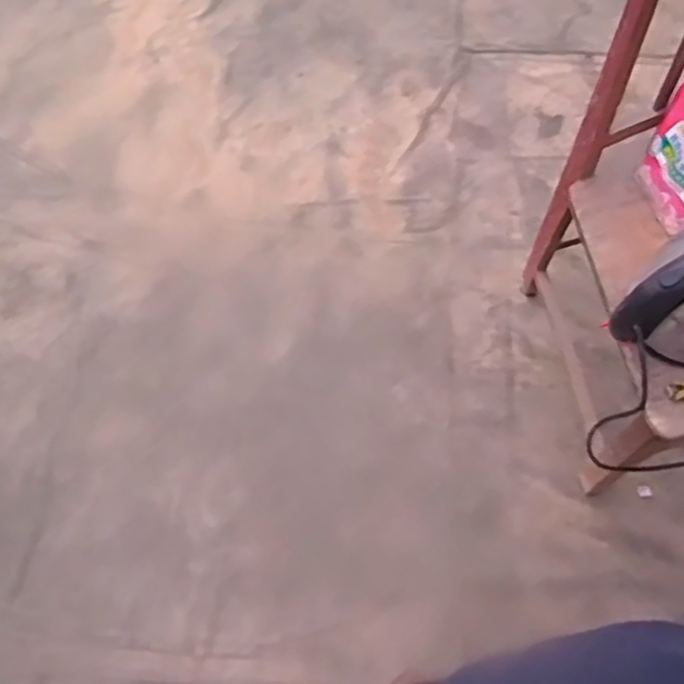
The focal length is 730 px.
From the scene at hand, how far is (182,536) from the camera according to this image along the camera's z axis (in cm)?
137.9

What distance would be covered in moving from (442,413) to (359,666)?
0.491m

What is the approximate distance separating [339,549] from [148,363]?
537 mm

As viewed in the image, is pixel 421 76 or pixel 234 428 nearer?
pixel 234 428

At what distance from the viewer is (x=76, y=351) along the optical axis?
149.2cm

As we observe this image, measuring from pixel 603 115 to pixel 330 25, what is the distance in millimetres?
1010

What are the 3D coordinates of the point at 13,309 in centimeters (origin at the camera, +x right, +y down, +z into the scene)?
(-69.7, -7.1, 152.9)

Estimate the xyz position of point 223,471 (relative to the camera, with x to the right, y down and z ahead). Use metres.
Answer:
(-0.226, 0.242, 1.410)

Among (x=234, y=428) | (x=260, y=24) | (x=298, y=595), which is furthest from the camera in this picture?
(x=260, y=24)

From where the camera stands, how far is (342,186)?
164.2 cm

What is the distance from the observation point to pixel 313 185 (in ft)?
5.402

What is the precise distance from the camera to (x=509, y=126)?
5.508 feet

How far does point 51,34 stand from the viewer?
1.773 m

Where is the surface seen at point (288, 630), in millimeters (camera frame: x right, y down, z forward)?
(-96, 499, 1330)

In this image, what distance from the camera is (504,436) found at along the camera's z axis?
4.786 feet

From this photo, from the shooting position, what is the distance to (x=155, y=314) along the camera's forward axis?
1.534 m

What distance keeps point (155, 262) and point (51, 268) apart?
0.233 m

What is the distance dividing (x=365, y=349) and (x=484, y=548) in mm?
453

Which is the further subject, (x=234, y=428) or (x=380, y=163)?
(x=380, y=163)

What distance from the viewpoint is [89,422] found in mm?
1440

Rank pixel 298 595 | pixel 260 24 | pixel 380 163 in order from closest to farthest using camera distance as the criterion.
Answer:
pixel 298 595, pixel 380 163, pixel 260 24

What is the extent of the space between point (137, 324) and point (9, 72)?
75.3 centimetres
